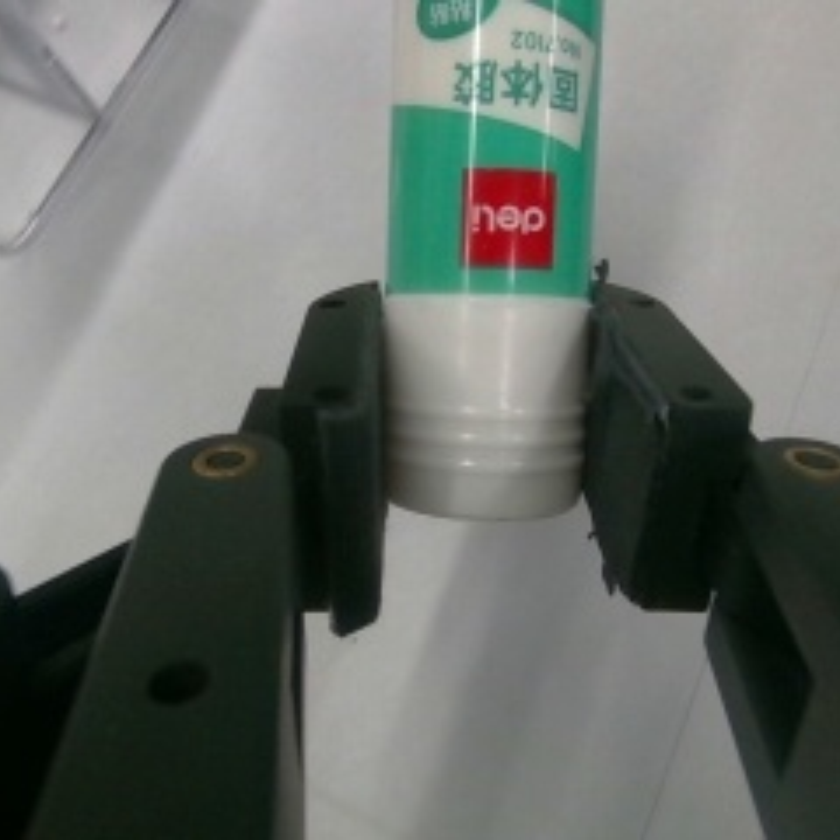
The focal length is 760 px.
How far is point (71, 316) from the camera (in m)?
0.182
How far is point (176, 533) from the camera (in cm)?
6.7
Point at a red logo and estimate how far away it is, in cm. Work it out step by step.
Pixel: (505, 194)
Endpoints: (509, 169), (509, 267)
Span in the image = 267 - 169 = 98 px
Actual span ≈ 1.1 cm
Depth = focal length * actual span / span in the image = 760 * 1.1 / 98 = 8.5 cm
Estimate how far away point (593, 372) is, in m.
0.090
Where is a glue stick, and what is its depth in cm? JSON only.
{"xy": [495, 57], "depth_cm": 8.2}
